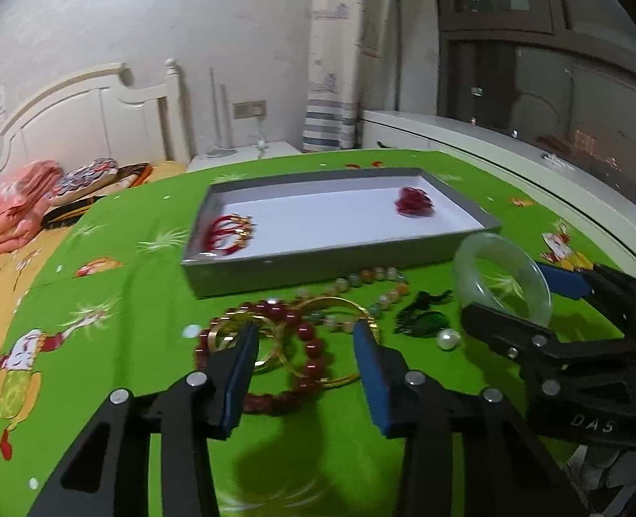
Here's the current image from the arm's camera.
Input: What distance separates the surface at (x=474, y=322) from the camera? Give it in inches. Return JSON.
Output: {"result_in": 4.6}
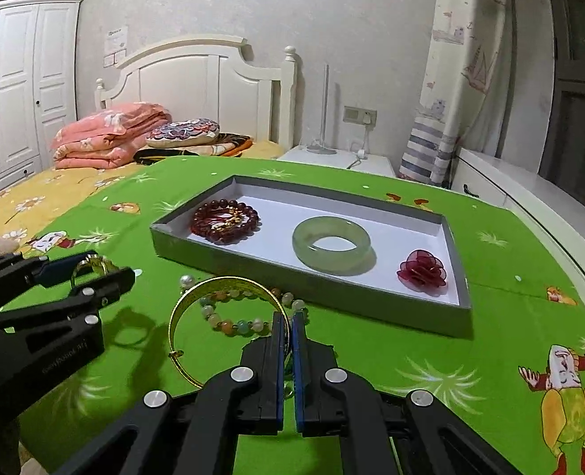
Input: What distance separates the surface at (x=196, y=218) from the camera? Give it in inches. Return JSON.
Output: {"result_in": 11.6}
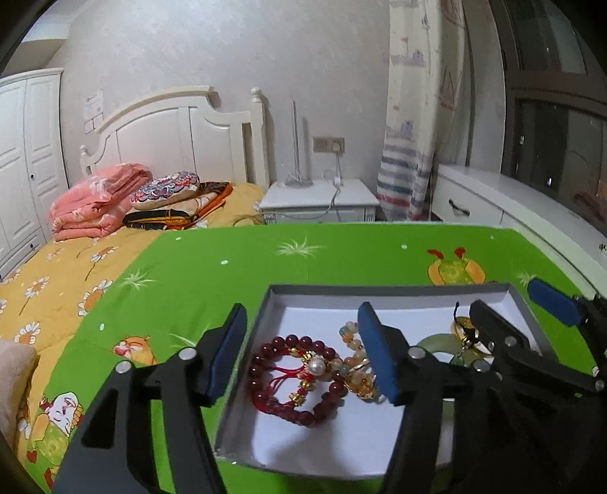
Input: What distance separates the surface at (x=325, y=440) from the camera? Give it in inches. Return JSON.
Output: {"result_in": 4.9}
